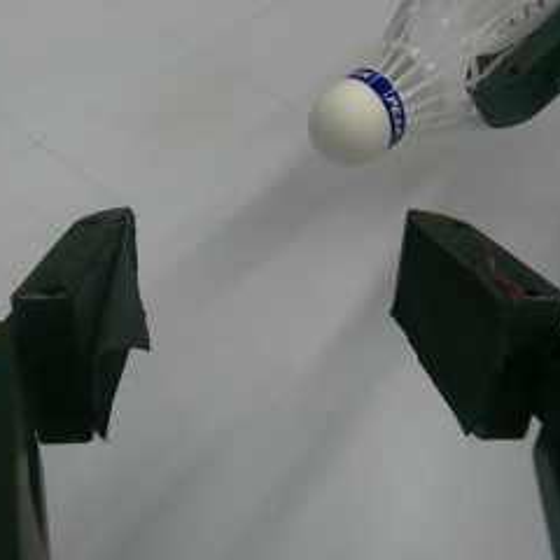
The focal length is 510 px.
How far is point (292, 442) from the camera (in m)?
0.178
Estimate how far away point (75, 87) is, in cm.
27.8
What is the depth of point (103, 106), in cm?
27.1
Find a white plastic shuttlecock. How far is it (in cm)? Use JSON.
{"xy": [402, 96], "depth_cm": 14.6}
